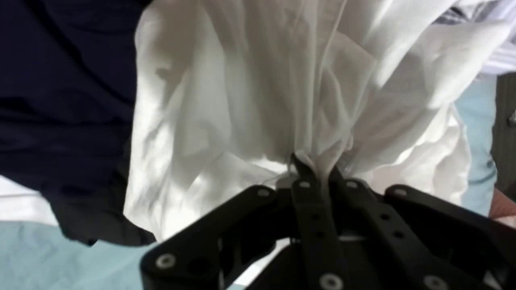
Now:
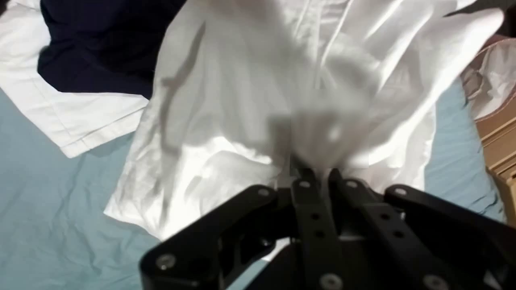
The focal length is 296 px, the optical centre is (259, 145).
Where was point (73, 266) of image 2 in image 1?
out of view
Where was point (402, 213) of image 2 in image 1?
on the gripper
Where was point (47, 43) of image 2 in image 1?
out of view
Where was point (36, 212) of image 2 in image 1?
out of view
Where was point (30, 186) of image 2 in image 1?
out of view
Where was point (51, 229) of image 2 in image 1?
out of view
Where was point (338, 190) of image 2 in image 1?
on the gripper
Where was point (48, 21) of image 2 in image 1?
out of view
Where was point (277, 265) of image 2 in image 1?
on the gripper
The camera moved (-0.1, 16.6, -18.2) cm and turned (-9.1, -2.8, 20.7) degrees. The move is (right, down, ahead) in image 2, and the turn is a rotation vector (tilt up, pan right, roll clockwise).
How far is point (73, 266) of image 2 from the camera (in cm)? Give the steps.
Match in image 1: out of view, so can't triangulate
Estimated depth ≈ 81.7 cm
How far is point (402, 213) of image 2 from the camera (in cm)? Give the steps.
Match in image 1: it moves with the camera, so can't triangulate
Estimated depth ≈ 11.6 cm
